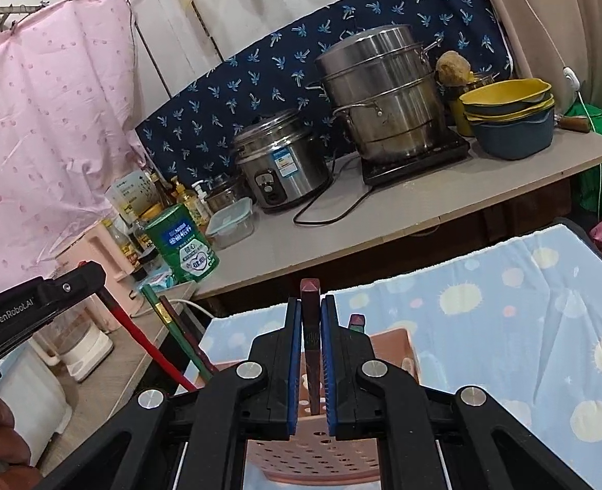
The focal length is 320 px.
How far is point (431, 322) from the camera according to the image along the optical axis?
15.07 inches

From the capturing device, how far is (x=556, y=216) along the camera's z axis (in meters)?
0.61

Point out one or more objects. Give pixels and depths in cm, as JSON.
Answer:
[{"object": "dark maroon chopstick", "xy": [311, 345], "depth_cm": 11.5}, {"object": "basket", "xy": [309, 456], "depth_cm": 22.2}]

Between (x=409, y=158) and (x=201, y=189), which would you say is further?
(x=201, y=189)

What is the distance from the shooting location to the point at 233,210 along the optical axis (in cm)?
95.1

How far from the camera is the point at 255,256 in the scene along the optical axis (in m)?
0.76

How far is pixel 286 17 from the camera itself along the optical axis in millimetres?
966

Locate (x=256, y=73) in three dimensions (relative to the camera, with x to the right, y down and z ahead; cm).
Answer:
(-16.0, -59.5, 99.4)

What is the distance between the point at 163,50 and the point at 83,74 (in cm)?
37.1

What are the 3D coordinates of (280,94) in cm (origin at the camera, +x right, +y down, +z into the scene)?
(-7.4, -52.4, 102.5)

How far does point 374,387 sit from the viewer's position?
2.82 inches

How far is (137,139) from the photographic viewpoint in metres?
1.18

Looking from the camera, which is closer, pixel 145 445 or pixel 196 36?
pixel 145 445

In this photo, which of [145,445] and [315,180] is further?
[315,180]

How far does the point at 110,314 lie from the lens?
0.68 metres

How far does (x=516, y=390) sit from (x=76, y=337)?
82.3 cm

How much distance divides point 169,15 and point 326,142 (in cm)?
87.8

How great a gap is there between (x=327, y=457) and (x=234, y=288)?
1.691 feet
